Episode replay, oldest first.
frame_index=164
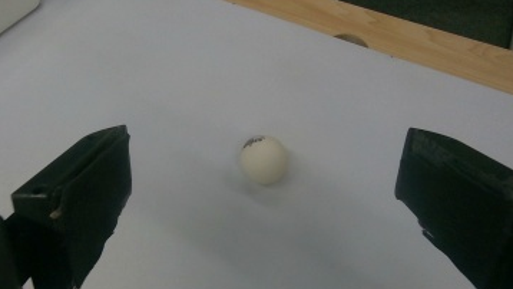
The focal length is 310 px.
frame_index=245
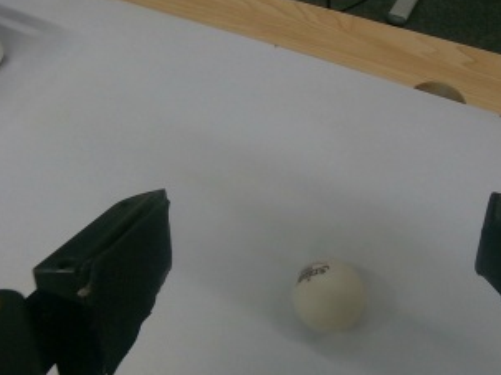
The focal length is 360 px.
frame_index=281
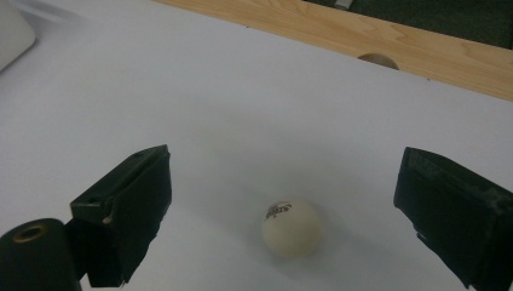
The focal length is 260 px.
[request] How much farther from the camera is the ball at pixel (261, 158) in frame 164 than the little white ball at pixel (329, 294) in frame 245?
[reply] 5.7 cm
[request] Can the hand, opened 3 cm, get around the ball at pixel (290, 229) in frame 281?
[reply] No
